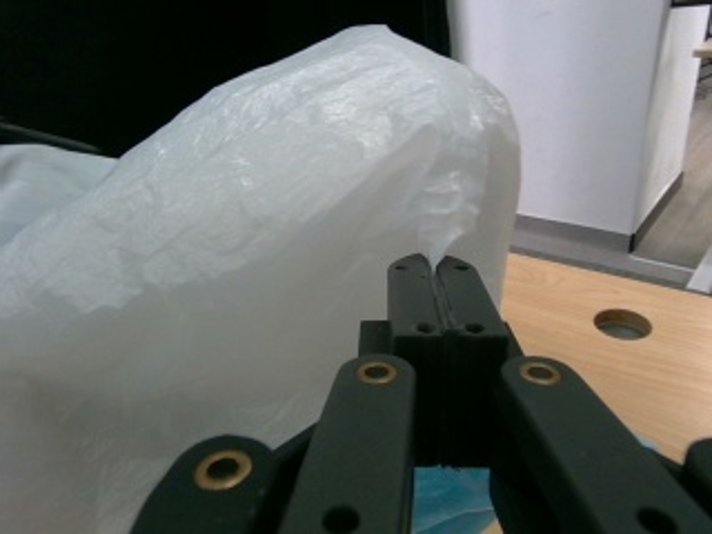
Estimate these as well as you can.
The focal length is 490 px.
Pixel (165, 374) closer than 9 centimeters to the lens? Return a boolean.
false
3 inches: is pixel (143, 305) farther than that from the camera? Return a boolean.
true
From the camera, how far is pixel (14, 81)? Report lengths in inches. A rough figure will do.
43
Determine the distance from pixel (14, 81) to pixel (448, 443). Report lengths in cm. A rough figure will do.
133
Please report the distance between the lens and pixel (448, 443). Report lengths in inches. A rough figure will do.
3
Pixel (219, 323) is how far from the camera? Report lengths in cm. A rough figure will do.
13
